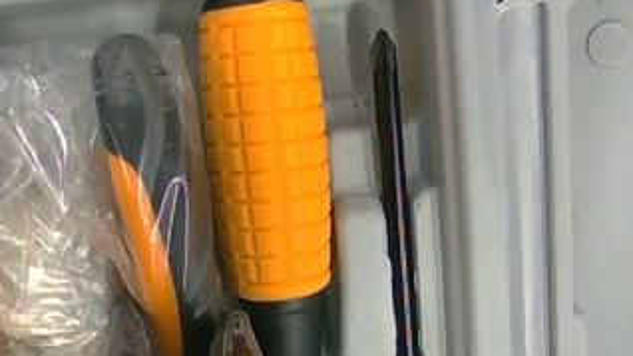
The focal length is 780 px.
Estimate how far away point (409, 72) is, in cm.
14.6
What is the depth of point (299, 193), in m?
0.138
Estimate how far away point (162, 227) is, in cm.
13.1
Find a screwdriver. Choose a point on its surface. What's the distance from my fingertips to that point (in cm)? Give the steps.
Where the fingertips would meet: pixel (192, 329), depth ≈ 14.9 cm
Screwdriver: pixel (267, 146), depth ≈ 13.6 cm
Ahead = object depth - fingertip depth = 13.6 - 14.9 = -1.3 cm
Right of the fingertips ≈ 1.3 cm
Down from the fingertips ≈ -3.3 cm
Distance = √(ahead² + right² + down²) = √((-1.3)² + 1.3² + (-3.3)²) = 3.8 cm
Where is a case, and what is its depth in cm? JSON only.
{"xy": [626, 124], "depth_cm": 15.2}
